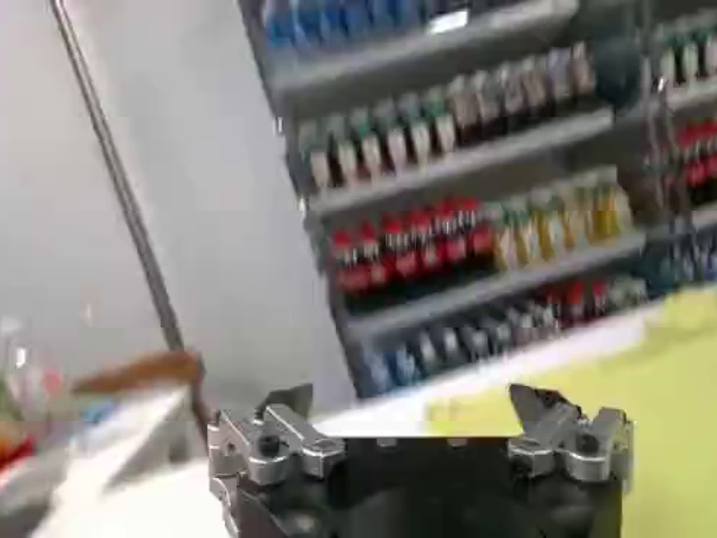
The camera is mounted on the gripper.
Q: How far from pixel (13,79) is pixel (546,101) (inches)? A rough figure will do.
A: Close to 70 in.
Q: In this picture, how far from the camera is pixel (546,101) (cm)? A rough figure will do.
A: Looks like 134 cm.
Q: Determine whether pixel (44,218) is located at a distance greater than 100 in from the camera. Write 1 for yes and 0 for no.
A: 0
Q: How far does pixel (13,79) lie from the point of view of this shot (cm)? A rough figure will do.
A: Pixel (13,79) sits about 174 cm away.
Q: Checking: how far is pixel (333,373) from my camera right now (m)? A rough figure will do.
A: 1.89 m from the camera.
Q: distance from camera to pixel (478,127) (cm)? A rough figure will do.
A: I'd estimate 135 cm.
